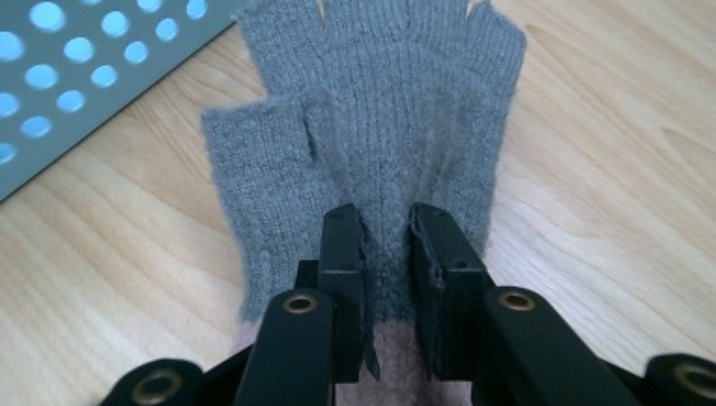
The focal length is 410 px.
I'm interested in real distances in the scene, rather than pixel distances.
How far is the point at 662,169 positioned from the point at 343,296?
0.174m

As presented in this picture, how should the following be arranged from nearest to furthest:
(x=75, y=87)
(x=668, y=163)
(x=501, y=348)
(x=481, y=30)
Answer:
(x=501, y=348) → (x=481, y=30) → (x=75, y=87) → (x=668, y=163)

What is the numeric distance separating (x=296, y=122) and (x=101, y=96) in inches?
3.71

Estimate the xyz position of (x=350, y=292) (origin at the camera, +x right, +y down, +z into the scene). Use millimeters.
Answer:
(-1, 16, 72)

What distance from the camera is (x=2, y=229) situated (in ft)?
0.514

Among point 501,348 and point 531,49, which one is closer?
point 501,348

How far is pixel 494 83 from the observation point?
12.0cm

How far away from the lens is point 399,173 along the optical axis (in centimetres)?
9.7

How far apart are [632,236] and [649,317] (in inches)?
1.26

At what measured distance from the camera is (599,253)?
165 millimetres

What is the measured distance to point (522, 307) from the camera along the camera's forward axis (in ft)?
0.218

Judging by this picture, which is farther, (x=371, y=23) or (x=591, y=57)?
(x=591, y=57)

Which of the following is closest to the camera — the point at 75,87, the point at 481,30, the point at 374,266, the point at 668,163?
the point at 374,266

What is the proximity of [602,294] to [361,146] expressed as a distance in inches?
4.83

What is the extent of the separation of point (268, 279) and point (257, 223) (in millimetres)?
16

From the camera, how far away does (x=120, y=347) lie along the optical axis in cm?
14.6

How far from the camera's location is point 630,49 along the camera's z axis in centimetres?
19.6

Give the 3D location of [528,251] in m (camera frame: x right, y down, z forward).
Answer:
(0.068, 0.020, 0.164)

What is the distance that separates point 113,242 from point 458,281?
0.143 meters

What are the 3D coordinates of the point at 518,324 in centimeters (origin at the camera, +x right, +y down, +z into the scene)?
(2.5, 1.9, 6.2)

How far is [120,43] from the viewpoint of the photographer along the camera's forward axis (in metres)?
0.148

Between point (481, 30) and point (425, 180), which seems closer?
point (425, 180)

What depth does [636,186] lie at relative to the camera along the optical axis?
17.5 cm
